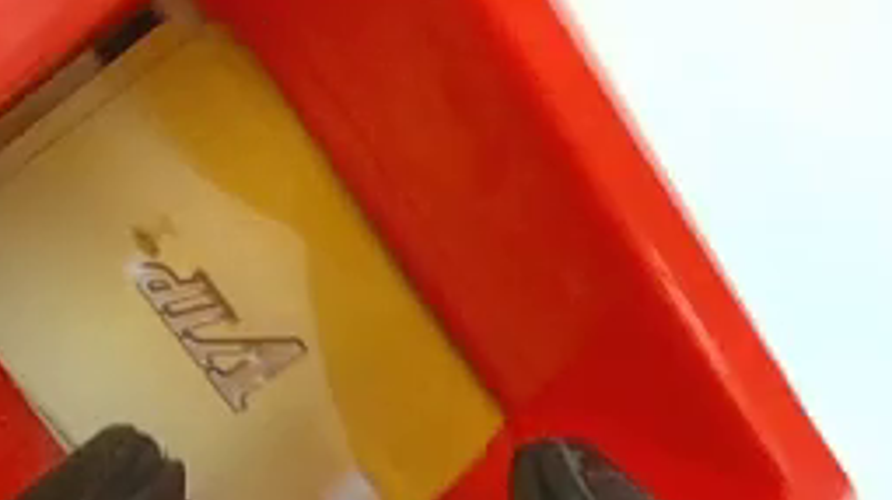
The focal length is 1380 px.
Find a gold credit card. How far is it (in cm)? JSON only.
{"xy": [159, 253], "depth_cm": 20.9}
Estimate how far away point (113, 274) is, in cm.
20.6
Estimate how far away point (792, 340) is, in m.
0.274
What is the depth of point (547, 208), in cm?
17.4
